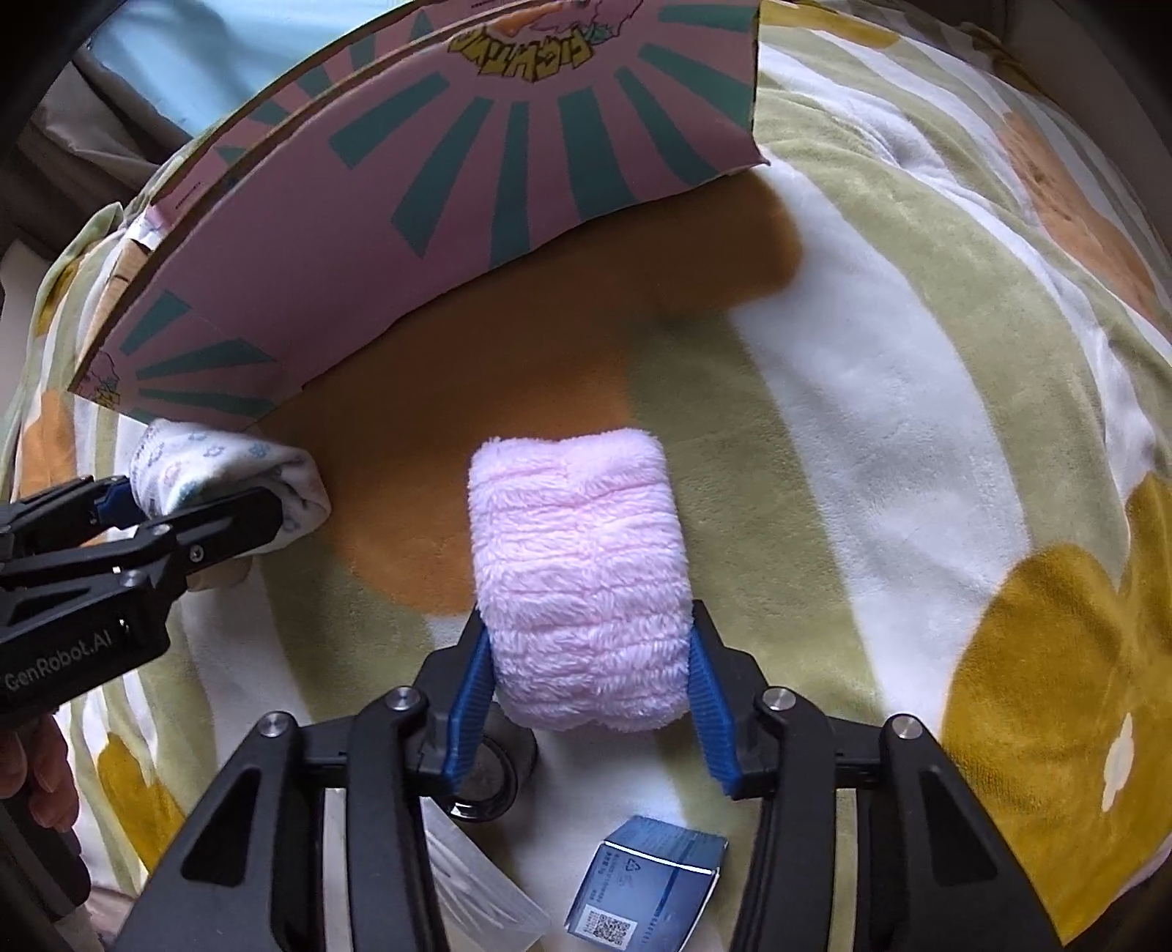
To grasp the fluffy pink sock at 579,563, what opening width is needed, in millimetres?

Approx. 50 millimetres

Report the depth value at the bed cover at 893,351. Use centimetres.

Approx. 11.4 centimetres

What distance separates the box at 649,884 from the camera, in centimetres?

Approx. 8.9 centimetres

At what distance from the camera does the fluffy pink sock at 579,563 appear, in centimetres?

Approx. 10.2 centimetres

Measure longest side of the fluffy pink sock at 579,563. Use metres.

Approx. 0.073 metres

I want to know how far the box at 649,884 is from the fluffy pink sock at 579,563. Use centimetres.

Approx. 9.4 centimetres

